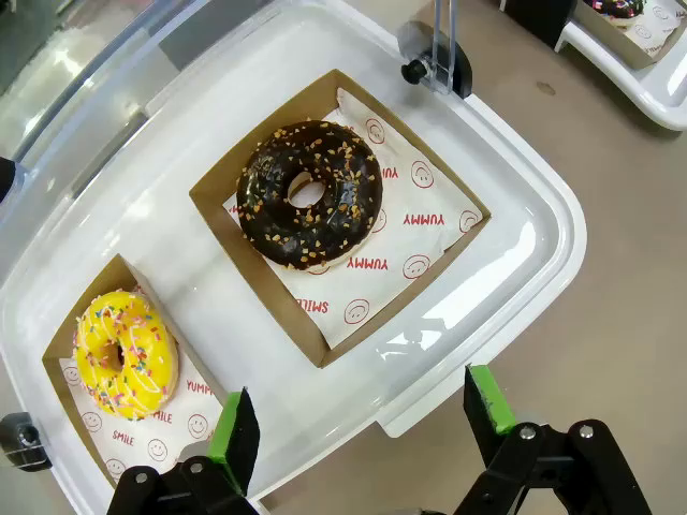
The z-distance from the camera to the nut-crumbed chocolate donut located at (309, 194) is 24.3 cm.
The z-distance from the camera to the spot at (667, 322) is 20.9 cm.
The z-distance from the camera to the spot at (498, 147) is 22.1 cm.
The z-distance from the camera to the spot at (573, 339) is 22.1 cm.
The z-distance from the camera to the yellow sprinkled donut located at (122, 351) is 24.4 cm.
The z-distance from the camera to the spot at (567, 134) is 23.9 cm.
